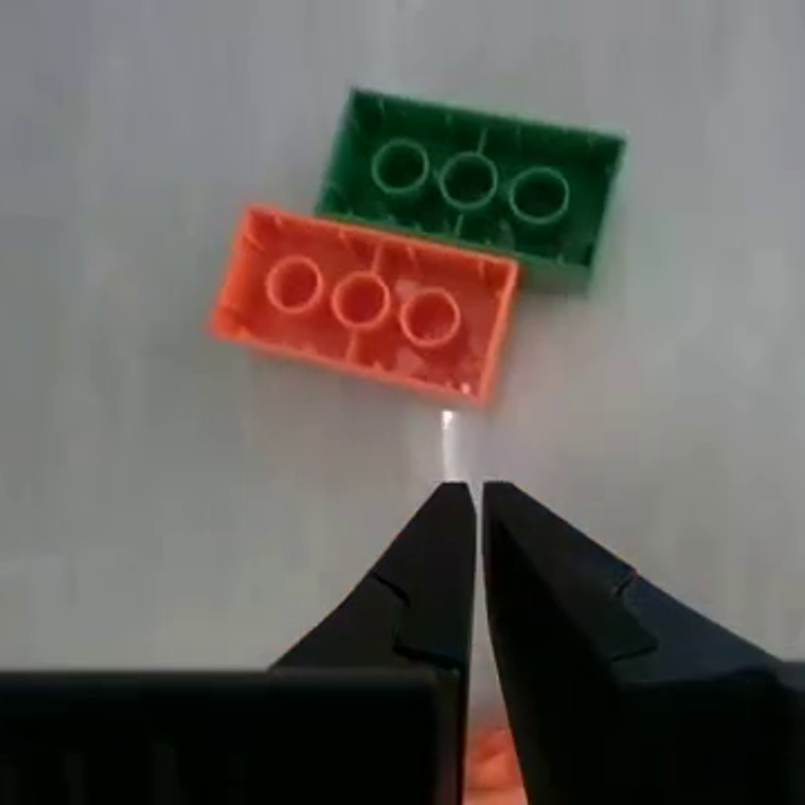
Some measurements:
If the green block at x=493, y=182 were pushed directly away from the red-orange block at x=372, y=302, would it move to the left or right in the image?
(A) left
(B) right
(B)
If the red-orange block at x=372, y=302 were shoved straight away from the green block at x=493, y=182, which way would it slide in the camera's view, right or left?
(A) right
(B) left
(B)
